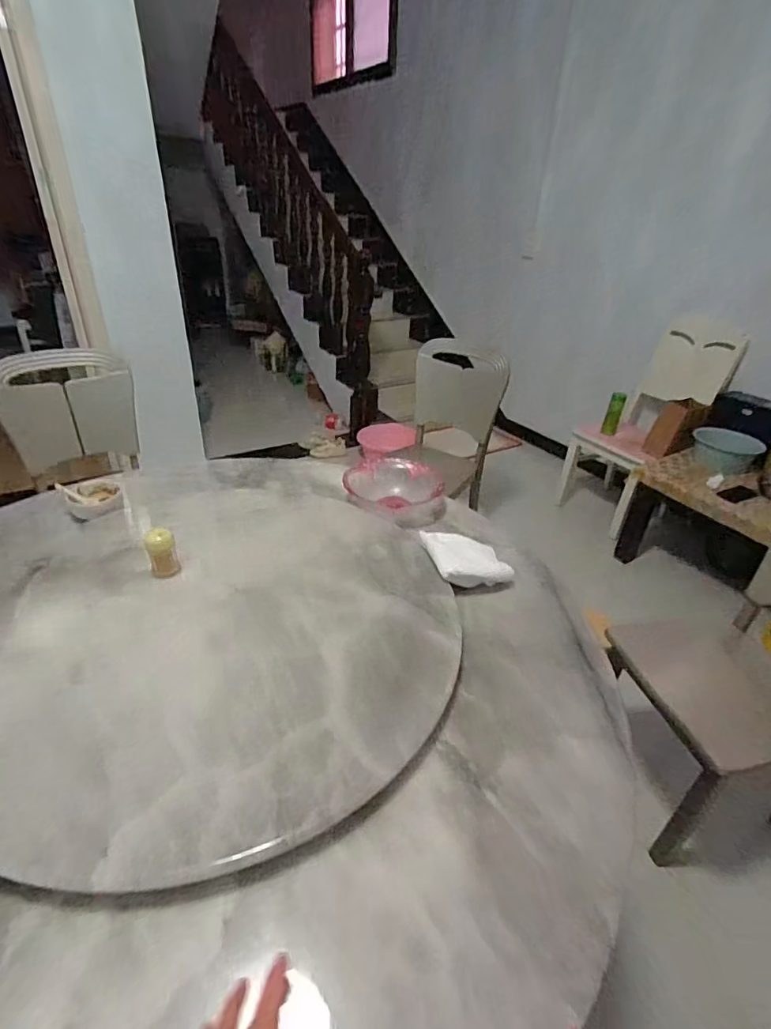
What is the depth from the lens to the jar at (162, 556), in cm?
84.7
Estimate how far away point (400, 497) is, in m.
1.133
